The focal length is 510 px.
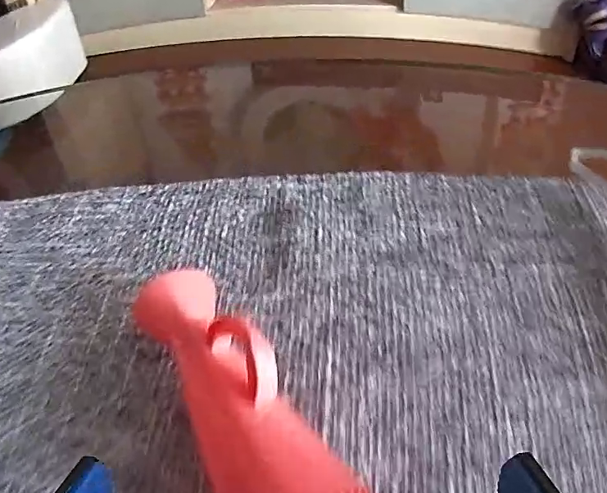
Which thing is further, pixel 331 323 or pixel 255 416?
pixel 331 323

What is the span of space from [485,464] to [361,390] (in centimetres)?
4.5

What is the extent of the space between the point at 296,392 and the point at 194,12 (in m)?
1.33

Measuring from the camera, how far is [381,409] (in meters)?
0.14

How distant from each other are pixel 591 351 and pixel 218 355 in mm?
125

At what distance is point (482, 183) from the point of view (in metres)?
0.21

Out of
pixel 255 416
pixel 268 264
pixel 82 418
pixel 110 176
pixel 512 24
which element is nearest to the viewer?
pixel 255 416

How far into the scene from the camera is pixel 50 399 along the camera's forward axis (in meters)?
0.15

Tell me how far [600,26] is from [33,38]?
1.33m

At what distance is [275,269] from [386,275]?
0.04 meters

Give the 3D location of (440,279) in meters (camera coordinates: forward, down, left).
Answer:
(0.179, 0.011, -0.050)

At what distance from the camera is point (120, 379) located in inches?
6.18

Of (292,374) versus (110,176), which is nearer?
(292,374)

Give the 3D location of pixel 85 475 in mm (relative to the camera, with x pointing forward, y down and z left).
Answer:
(93, 48, 47)

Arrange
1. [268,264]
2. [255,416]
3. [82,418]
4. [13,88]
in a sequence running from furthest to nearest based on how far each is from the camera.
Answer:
[13,88], [268,264], [82,418], [255,416]

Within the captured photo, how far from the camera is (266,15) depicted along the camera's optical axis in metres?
1.25

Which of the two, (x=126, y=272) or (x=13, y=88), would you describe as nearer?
(x=126, y=272)

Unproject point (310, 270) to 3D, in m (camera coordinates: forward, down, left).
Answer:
(0.184, 0.009, -0.003)

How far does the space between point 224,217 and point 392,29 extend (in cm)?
121.1

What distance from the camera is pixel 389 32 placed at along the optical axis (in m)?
1.25

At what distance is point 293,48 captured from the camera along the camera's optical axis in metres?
1.26

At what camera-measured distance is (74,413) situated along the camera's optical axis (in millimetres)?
148

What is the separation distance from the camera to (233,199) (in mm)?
214
